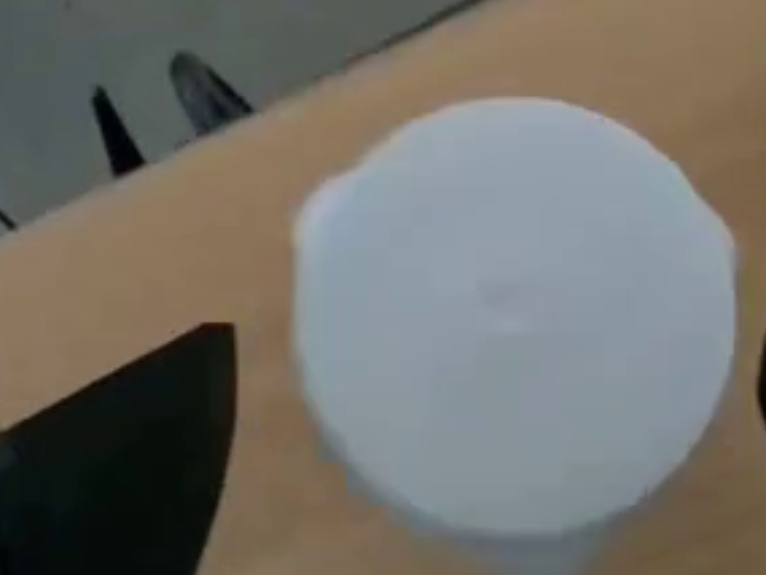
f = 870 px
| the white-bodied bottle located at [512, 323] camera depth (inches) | 3 |
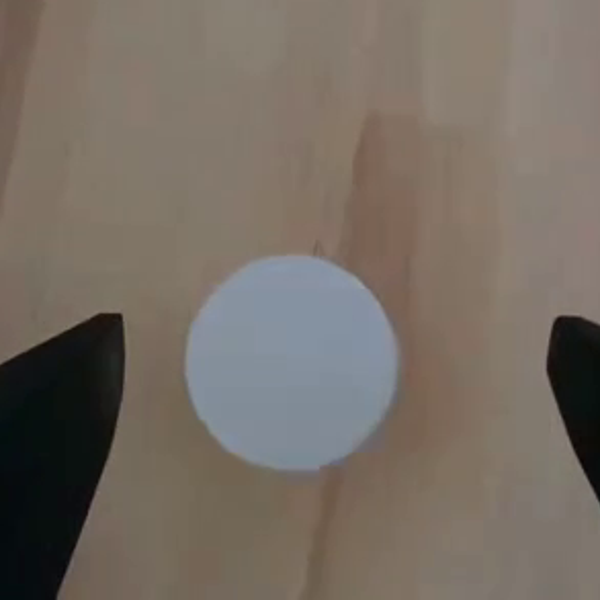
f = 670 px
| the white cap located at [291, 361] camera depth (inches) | 5 |
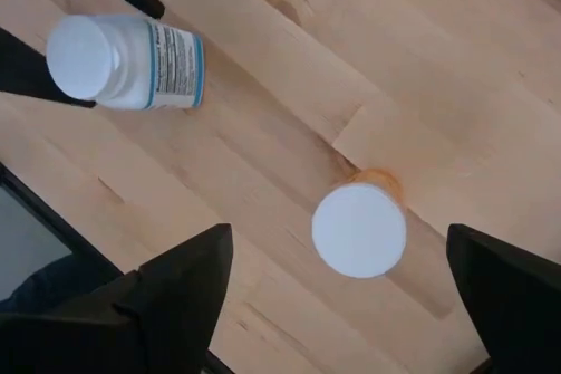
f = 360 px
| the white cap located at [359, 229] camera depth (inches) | 7 |
